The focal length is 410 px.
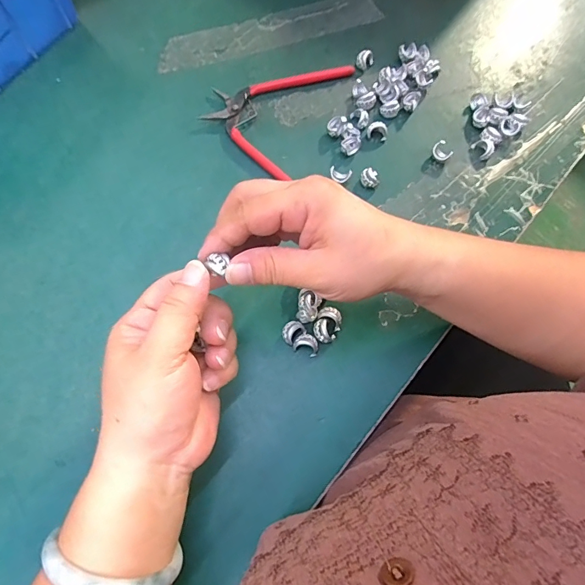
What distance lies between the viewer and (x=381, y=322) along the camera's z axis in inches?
12.39

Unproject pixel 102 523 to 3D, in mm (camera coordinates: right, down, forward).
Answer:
(-89, 108, 191)

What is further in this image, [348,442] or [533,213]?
[533,213]

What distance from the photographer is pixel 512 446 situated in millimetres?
183

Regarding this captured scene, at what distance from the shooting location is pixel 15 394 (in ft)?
0.948

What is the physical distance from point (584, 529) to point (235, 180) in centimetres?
31.5

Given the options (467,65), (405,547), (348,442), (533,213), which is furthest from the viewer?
(467,65)

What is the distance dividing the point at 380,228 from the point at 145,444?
159 mm

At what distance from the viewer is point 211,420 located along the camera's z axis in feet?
0.771

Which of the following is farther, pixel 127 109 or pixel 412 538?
pixel 127 109

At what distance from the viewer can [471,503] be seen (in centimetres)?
17.2

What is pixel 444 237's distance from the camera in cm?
23.7

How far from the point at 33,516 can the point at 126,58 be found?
38.8cm

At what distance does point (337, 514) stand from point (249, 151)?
283 millimetres

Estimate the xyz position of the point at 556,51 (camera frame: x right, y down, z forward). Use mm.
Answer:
(258, -235, 399)

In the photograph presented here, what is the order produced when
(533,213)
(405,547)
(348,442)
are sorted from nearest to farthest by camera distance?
(405,547) < (348,442) < (533,213)

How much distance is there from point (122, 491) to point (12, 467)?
13.6 centimetres

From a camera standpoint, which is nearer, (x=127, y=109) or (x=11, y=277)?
(x=11, y=277)

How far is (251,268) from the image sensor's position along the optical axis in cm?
22.3

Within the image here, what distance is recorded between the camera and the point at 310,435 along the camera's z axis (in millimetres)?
287

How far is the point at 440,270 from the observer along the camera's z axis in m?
0.228

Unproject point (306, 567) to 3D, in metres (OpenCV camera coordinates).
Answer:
(0.006, 0.122, 0.181)

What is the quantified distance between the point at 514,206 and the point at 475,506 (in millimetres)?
269
